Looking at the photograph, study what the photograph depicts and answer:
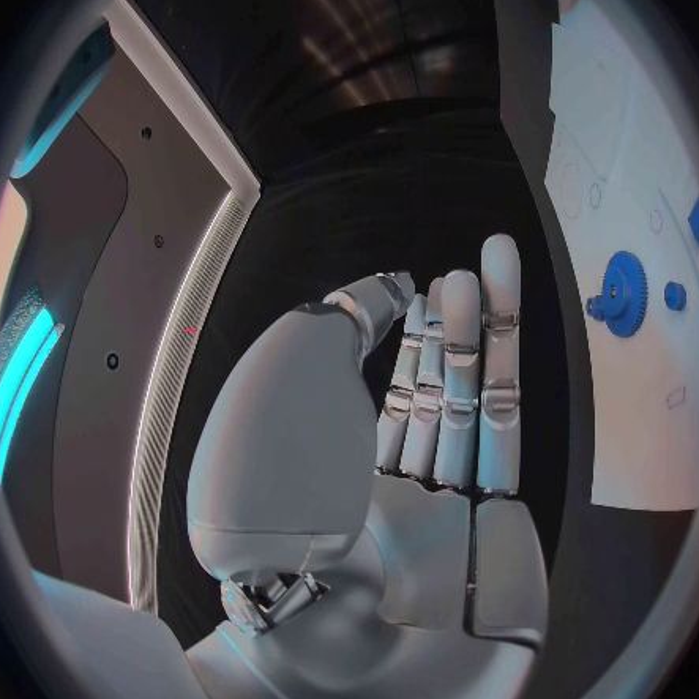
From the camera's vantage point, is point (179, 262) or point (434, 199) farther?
point (179, 262)

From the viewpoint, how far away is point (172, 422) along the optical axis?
3.437 ft

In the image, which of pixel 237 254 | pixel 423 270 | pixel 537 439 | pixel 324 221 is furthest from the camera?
pixel 237 254

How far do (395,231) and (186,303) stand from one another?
1323 millimetres

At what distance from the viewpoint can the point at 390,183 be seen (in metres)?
0.80

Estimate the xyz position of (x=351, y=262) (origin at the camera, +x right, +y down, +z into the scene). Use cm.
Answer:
(0.5, -25.8, 77.4)

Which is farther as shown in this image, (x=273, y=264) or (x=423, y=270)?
(x=273, y=264)

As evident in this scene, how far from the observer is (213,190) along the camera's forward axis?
1353 mm

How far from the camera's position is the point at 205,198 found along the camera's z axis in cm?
130.8

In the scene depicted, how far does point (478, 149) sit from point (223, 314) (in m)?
1.45

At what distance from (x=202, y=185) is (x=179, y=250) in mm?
503

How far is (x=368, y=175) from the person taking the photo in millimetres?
884

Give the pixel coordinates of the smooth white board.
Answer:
(638, 426)

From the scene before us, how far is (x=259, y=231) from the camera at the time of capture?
47.71 inches

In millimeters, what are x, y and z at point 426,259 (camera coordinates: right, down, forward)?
(243, -228, 630)

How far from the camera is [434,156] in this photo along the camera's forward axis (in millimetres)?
738

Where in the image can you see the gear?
[622,292]

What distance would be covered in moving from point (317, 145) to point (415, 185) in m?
0.85

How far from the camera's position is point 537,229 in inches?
19.05
